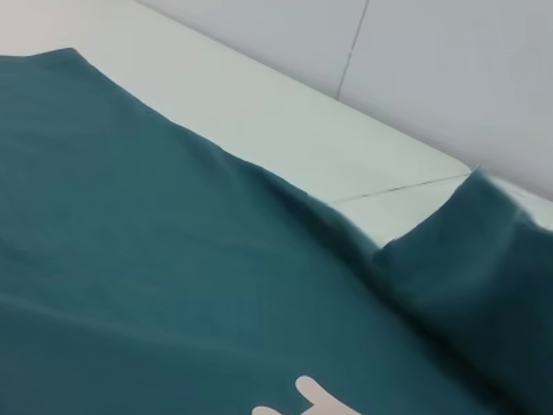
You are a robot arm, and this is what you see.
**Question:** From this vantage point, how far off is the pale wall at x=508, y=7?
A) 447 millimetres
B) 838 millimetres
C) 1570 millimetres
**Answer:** B

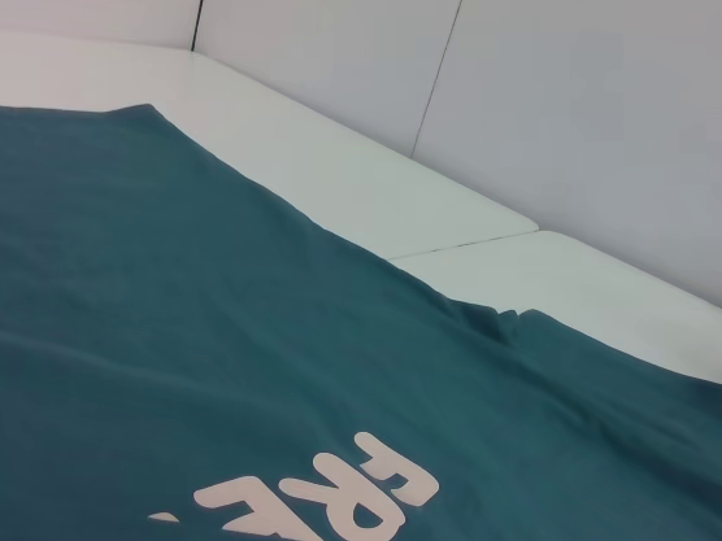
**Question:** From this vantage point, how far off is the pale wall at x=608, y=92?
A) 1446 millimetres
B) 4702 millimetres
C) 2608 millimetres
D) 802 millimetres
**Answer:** D

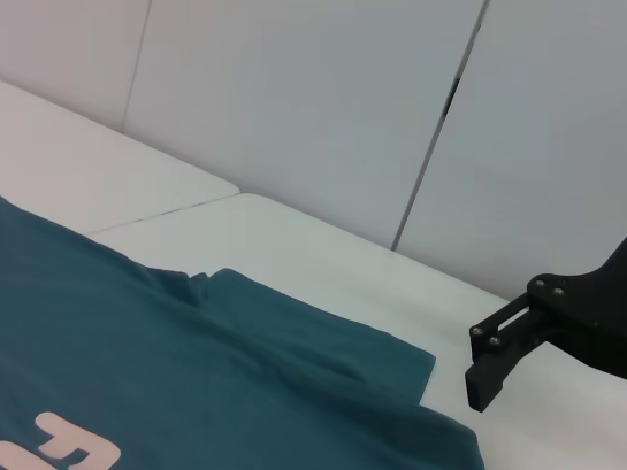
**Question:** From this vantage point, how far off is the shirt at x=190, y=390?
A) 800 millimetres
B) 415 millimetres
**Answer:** B

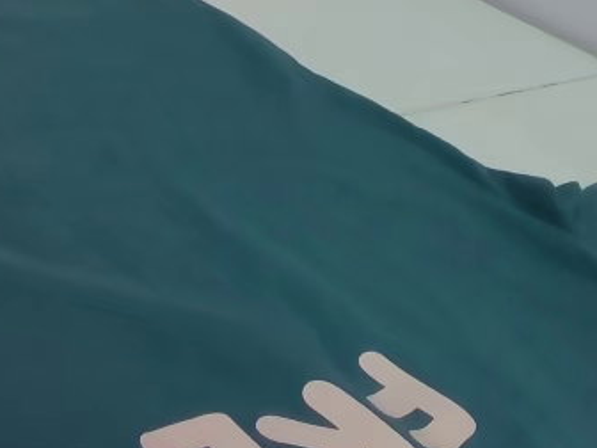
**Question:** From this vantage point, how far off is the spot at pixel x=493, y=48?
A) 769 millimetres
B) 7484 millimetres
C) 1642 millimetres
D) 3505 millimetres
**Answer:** A

